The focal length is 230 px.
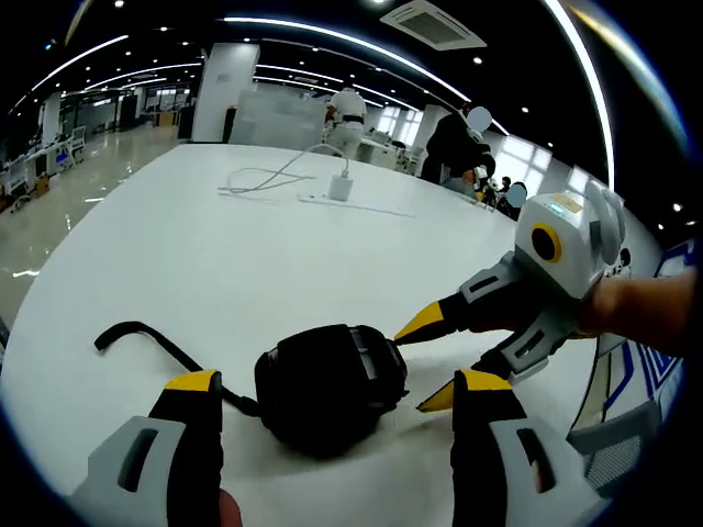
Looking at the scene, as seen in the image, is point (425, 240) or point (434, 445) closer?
point (434, 445)

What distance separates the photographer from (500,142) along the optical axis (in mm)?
4372

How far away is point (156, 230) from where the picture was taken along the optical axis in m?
0.253

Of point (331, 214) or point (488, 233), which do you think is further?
point (488, 233)

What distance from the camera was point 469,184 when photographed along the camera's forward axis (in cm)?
125.0

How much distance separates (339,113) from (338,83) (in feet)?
12.995

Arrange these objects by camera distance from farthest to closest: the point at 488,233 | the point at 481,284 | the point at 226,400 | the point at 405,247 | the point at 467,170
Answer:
the point at 467,170 > the point at 488,233 > the point at 405,247 > the point at 481,284 > the point at 226,400

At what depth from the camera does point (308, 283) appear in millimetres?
261

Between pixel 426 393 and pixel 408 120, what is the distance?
679.0 cm

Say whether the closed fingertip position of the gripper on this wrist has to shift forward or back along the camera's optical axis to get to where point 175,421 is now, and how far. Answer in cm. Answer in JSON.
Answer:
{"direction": "back", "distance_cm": 6.2}

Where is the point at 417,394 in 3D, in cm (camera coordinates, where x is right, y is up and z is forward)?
(6.5, -11.4, 17.8)

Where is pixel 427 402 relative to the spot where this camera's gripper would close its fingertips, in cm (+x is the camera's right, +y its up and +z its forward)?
(5.9, -4.5, 3.2)

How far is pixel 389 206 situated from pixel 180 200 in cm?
48.0

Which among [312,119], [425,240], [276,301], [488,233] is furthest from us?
[312,119]

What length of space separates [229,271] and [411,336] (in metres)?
0.200

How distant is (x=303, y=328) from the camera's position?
209mm

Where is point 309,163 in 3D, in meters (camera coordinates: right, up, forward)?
(-0.127, 0.366, 0.755)

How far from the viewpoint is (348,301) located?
0.257m

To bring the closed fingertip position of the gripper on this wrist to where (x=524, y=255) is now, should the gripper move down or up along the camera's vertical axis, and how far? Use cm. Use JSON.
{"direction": "up", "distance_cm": 6.7}

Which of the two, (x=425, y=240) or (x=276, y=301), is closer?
(x=276, y=301)

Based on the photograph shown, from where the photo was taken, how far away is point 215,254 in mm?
254

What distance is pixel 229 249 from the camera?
0.881 feet

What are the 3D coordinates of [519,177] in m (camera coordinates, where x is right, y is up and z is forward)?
(4.131, 2.133, 4.073)

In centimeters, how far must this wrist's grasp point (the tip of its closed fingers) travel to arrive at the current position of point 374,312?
14.1

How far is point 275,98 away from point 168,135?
4.311m

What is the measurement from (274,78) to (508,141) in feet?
20.629

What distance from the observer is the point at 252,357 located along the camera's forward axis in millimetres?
169
